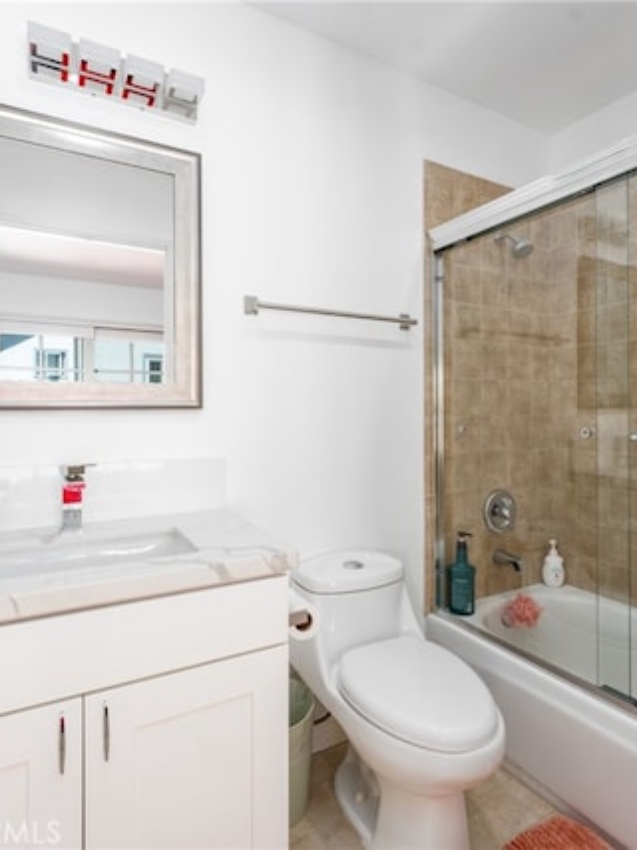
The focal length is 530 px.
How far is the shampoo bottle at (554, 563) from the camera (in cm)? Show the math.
Opposite edges: (553, 538), (553, 588)
Real size ≈ 18.4 cm
Apparent size = 588 - 538 = 50 px
Distance from the camera = focal length * real size / apparent size = 530 * 18.4 / 50 = 195.0 cm
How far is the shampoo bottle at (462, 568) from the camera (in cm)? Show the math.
Opposite edges: (461, 531), (461, 616)
Real size ≈ 31.6 cm
Apparent size = 616 - 531 = 85 px
Distance from the camera = focal length * real size / apparent size = 530 * 31.6 / 85 = 197.0 cm
